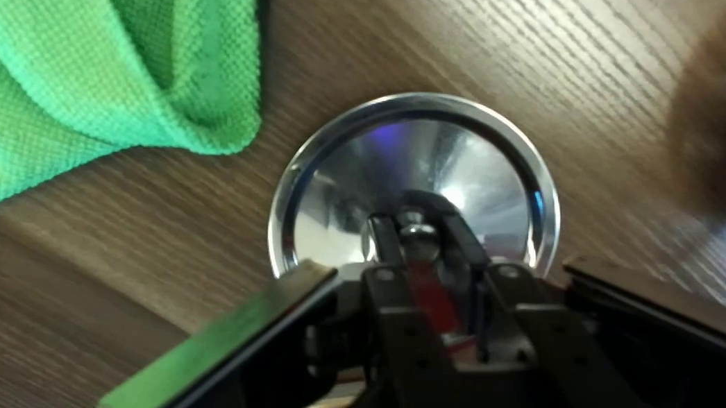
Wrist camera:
Please tell me the depth of the spot at [71, 173] as seen from the camera. Answer in inches.
=> Around 6.7 inches
Compute the norm of the vector from the spot at [561, 224] to the spot at [137, 232]. Answer in inches.
=> Around 6.1 inches
what is distance of the spot at [420, 278] to the camera
Answer in inches.
=> Around 5.3 inches
Give the depth of the spot at [192, 298] relative to the camera. Answer in inches.
=> Around 7.4 inches
Looking at this photo, what's the depth of the spot at [629, 91], in inches?
=> Around 7.1 inches
What's the camera's distance to the spot at [221, 239], in inches?
=> Around 7.1 inches
Work out how far the spot at [137, 232] is from the camera's viewpoint. Answer in inches.
=> Around 7.0 inches
